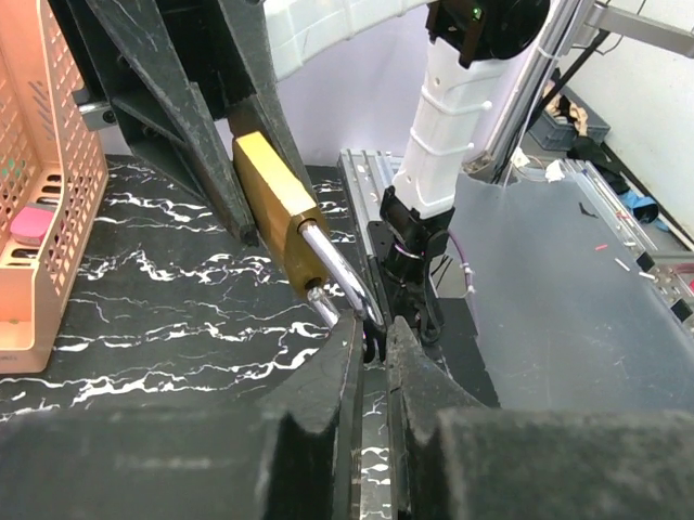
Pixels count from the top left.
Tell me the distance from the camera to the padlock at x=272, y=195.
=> about 0.145 m
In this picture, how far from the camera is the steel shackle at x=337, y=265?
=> about 0.141 m
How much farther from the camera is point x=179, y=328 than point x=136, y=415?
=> about 0.516 m
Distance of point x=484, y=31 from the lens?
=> about 0.374 m
